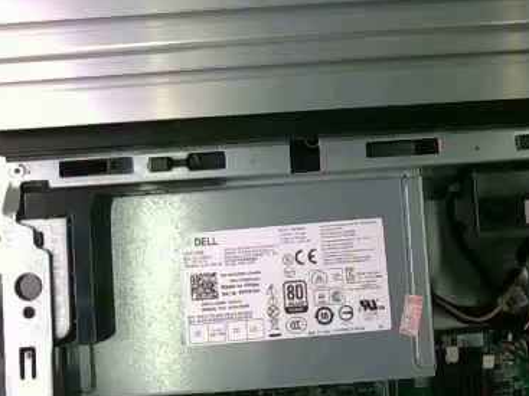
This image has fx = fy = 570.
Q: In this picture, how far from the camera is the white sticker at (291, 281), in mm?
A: approximately 216 mm
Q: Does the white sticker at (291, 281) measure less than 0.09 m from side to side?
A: yep
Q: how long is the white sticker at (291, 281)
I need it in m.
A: approximately 0.077 m
